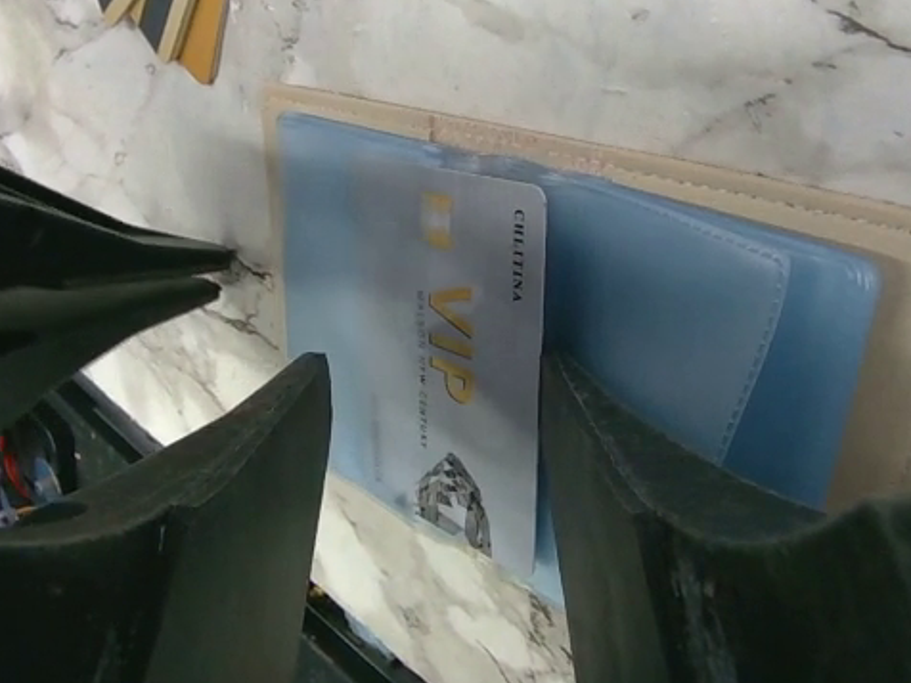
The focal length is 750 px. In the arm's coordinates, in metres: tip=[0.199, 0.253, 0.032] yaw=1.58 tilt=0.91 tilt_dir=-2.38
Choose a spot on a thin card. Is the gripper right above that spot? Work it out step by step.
Thin card: pixel (452, 253)
Where the gripper would land: (453, 362)
Gap right in the picture ≈ 0.001 m
Gap up in the picture ≈ 0.023 m
Picture right, in the arm's axes = (cos(yaw), sin(yaw)) = (cos(1.58), sin(1.58)) = (-0.009, 1.000)
Picture up, in the arm's axes = (-sin(yaw), cos(yaw)) = (-1.000, -0.009)
Move = gap right × picture right + gap up × picture up = 0.001 × (-0.009, 1.000) + 0.023 × (-1.000, -0.009) = (-0.023, 0.001) m
New position = tip + move = (0.199, 0.253) + (-0.023, 0.001) = (0.176, 0.254) m
Length of the move = √((-0.023)² + 0.001²) = 0.023 m
Lined up (within 0.02 m)? 0.023 ≥ 0.02, so no
